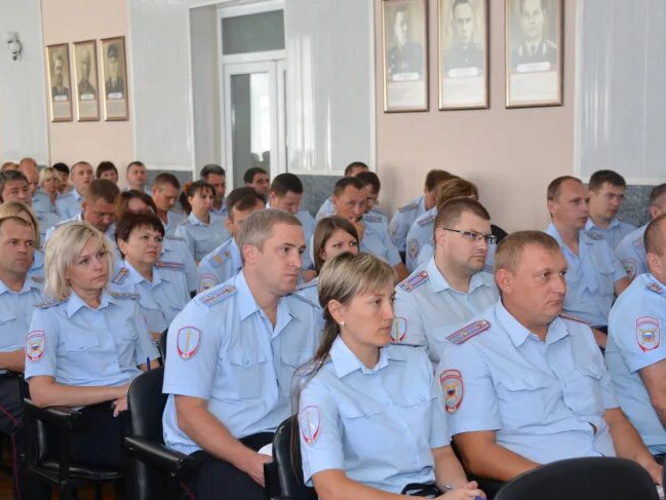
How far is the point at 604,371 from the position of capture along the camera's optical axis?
2.53 m

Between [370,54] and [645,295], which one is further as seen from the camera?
[370,54]

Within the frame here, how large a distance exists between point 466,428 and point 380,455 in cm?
34

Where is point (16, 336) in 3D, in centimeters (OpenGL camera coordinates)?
(-127, -35, -363)

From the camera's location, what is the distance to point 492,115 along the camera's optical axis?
658 cm

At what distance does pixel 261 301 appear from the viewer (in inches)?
110

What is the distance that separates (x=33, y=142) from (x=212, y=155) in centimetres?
371

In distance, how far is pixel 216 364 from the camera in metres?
2.67

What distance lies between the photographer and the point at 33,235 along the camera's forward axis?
3682 mm

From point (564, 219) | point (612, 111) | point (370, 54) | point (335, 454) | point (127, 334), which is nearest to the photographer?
point (335, 454)

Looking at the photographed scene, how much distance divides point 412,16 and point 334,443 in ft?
18.1

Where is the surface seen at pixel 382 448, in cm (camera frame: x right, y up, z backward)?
(12, -47, -213)

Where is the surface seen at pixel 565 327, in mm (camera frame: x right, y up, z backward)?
(663, -219, -2520)

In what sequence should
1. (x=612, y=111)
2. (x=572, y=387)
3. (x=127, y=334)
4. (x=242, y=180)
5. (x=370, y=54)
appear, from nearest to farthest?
(x=572, y=387) → (x=127, y=334) → (x=612, y=111) → (x=370, y=54) → (x=242, y=180)

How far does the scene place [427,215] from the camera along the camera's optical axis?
18.8 ft

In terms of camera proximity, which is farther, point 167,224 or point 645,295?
point 167,224

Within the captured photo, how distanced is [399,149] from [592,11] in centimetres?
205

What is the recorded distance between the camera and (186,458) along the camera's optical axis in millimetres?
2336

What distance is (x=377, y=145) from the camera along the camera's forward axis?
755cm

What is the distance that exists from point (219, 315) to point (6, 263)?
4.49 ft

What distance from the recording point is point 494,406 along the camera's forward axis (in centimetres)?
240

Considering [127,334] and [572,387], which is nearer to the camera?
[572,387]

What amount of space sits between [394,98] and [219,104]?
2.73 meters
